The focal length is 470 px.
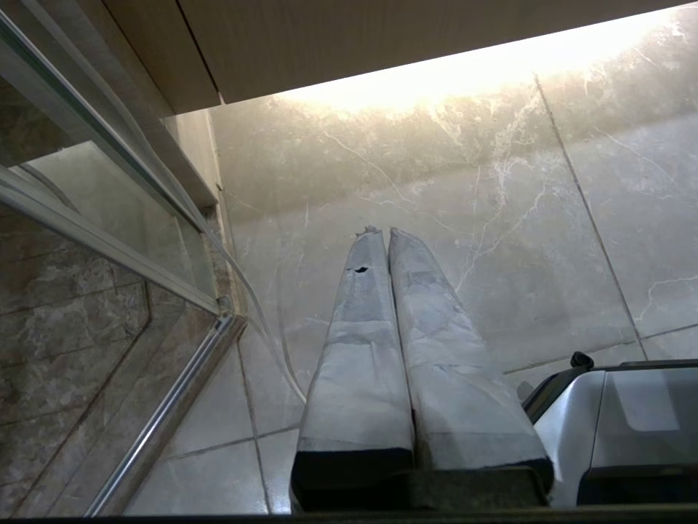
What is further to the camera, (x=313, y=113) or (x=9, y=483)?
(x=313, y=113)

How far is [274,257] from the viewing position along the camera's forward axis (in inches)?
28.38

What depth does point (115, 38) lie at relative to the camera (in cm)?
40.4

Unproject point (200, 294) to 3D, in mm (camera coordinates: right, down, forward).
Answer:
(-181, 40, 571)

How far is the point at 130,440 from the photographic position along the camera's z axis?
60.2cm

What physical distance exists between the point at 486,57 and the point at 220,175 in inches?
19.06

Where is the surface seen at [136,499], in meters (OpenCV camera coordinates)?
(-0.285, 0.318, 0.618)

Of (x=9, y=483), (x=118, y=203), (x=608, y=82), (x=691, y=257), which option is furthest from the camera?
(x=608, y=82)

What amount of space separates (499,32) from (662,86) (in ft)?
1.38

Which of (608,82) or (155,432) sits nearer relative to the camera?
(155,432)

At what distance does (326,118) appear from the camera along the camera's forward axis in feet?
2.57

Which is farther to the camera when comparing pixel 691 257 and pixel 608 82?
pixel 608 82

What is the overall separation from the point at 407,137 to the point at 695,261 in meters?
0.48

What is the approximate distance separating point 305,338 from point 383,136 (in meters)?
0.35

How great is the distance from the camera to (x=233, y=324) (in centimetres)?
65.3

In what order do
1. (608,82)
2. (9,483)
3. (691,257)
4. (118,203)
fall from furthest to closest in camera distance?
(608,82) > (691,257) > (9,483) > (118,203)

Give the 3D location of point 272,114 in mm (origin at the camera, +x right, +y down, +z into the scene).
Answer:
(-128, -244, 788)

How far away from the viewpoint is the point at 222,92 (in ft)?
1.78

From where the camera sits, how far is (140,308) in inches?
26.29

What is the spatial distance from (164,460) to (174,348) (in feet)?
0.50

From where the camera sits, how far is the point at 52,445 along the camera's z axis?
0.61 metres

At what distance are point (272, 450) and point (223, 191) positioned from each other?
40.0cm

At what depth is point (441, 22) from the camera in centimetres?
52.4
